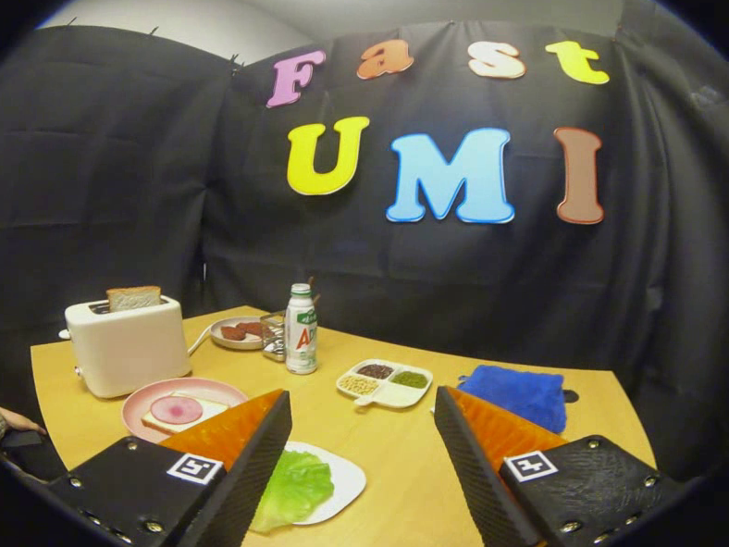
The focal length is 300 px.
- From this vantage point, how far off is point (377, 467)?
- 0.243 m.
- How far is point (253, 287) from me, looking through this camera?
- 0.887 m.
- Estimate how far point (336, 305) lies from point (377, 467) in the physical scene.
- 0.522 m.
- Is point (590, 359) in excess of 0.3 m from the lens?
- Yes.
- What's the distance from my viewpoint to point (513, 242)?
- 0.540 m.
